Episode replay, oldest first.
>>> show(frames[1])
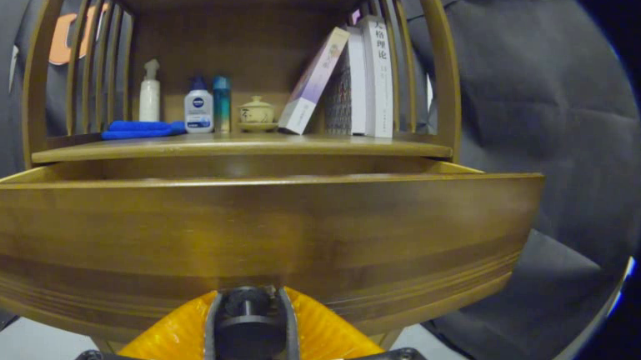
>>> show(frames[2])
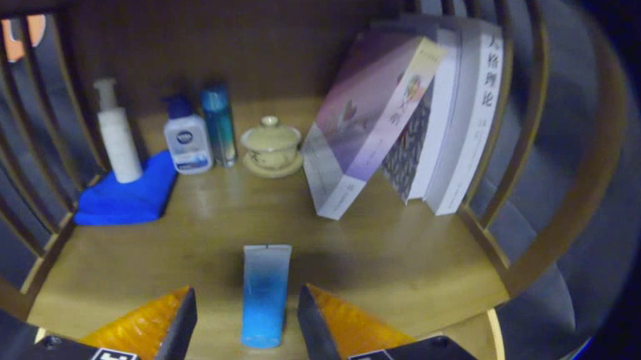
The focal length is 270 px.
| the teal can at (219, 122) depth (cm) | 34.9 |
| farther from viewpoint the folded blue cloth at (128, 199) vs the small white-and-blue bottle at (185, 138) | small white-and-blue bottle |
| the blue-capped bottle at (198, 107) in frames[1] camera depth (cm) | 49.0 |
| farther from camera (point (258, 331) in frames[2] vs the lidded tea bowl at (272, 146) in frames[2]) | lidded tea bowl at (272, 146) in frames[2] |
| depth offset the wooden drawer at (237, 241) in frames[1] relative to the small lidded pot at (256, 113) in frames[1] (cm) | -36.1 |
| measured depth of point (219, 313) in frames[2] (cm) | 19.3 |
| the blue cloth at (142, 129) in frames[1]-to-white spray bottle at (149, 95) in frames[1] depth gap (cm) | 6.3 |
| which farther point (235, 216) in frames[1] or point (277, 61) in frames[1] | point (277, 61) in frames[1] |
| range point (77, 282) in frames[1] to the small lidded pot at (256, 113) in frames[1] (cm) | 45.3 |
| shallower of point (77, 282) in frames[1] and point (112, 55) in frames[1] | point (77, 282) in frames[1] |
